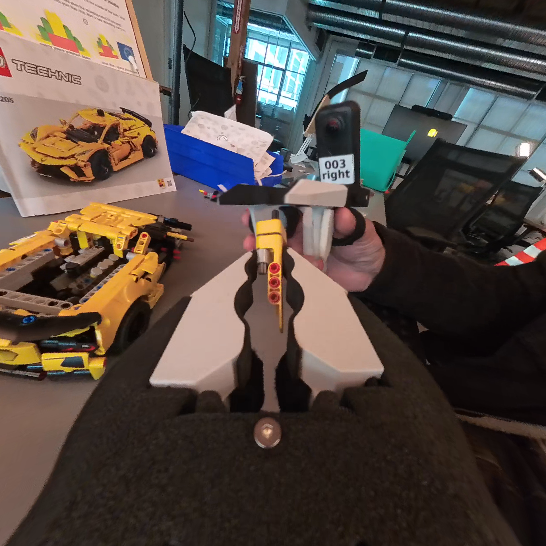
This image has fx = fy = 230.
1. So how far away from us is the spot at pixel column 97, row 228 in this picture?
Depth: 206 millimetres.
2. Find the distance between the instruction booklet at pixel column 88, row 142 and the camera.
Maybe 343 millimetres.
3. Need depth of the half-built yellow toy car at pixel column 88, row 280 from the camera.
About 198 millimetres.
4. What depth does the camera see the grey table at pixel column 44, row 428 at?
The camera is 143 millimetres from the grey table at pixel column 44, row 428.
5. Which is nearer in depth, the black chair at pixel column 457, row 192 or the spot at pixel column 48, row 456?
The spot at pixel column 48, row 456 is closer to the camera.
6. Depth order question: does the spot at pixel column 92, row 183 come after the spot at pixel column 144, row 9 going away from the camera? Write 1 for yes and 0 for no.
0
